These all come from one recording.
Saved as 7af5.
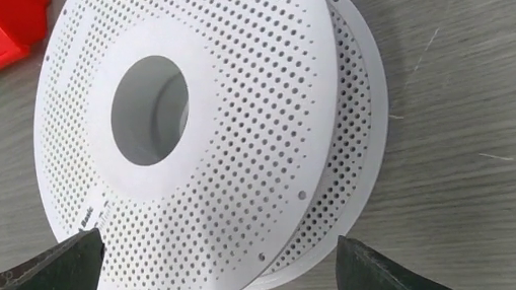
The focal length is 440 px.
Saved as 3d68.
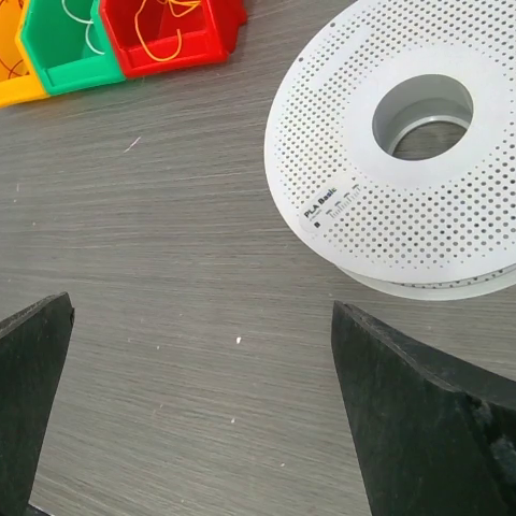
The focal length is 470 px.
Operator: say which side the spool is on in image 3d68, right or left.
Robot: right
